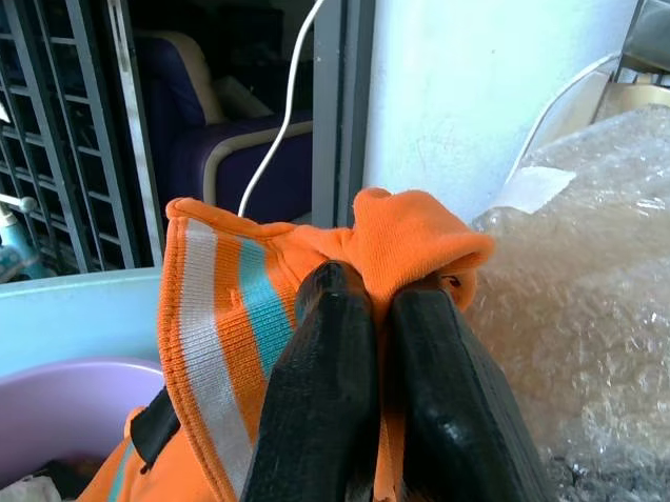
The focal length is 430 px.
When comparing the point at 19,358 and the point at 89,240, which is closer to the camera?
the point at 19,358

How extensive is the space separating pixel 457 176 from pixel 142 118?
36.47 inches

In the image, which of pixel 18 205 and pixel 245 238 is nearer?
pixel 245 238

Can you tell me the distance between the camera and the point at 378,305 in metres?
0.08

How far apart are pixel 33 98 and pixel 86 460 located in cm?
101.6

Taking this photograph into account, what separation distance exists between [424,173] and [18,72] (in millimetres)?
1072

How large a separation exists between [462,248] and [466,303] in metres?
0.02

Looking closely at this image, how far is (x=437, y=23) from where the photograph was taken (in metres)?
0.62

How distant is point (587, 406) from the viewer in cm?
13.6

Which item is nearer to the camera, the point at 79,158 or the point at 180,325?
the point at 180,325

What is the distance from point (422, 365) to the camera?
6.4 centimetres

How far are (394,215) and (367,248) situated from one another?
0.01 metres

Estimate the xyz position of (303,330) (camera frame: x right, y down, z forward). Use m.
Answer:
(-0.005, 0.013, 0.071)

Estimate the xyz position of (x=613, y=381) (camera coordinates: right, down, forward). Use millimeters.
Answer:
(87, 41, 133)

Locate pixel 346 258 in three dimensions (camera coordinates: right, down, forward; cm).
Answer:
(0.3, 0.2, 10.4)

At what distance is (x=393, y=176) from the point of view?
2.466 ft

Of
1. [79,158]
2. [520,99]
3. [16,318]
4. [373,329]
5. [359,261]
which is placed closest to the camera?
[373,329]

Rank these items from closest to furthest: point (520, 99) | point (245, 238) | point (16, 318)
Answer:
point (245, 238) < point (16, 318) < point (520, 99)

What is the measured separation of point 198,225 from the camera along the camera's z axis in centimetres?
11.3

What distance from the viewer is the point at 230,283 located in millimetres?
111

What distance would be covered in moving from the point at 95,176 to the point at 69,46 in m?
0.32

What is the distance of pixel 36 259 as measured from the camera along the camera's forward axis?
125.5 centimetres

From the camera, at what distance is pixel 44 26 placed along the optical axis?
39.25 inches
